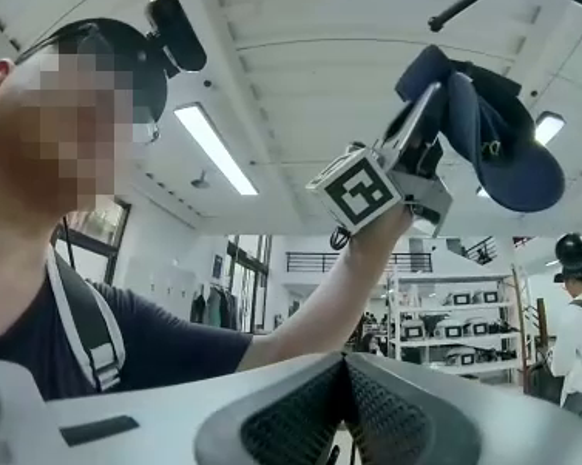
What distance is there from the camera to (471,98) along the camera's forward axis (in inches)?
6.84

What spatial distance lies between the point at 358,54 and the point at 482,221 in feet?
11.153

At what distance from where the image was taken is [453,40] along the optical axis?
3.324 ft

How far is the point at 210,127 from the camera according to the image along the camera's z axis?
162.1 cm

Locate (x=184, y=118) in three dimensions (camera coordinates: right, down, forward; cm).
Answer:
(-75.8, -77.8, 154.2)

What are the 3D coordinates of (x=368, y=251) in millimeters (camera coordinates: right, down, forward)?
(92, 22, 271)

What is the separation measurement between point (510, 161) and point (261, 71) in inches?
71.92

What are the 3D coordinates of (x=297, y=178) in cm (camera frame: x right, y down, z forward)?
(6.3, -65.3, 282.6)

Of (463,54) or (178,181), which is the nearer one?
(463,54)

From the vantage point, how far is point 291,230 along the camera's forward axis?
382.5 centimetres

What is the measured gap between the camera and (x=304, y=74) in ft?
5.097

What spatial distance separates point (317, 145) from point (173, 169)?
1810 millimetres

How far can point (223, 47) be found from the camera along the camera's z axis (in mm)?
1220

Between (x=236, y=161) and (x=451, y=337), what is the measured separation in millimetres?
3135

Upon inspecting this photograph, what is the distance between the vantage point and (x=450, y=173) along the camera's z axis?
2223 mm

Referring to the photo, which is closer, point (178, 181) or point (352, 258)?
point (352, 258)

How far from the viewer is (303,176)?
2793mm

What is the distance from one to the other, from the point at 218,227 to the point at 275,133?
2.345m

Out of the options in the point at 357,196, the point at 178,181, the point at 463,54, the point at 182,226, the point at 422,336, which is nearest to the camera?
the point at 357,196

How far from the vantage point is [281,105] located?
1.855m

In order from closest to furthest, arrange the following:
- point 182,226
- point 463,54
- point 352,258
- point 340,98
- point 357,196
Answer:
point 357,196
point 352,258
point 463,54
point 340,98
point 182,226

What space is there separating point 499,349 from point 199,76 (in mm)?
4561

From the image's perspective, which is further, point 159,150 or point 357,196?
point 159,150
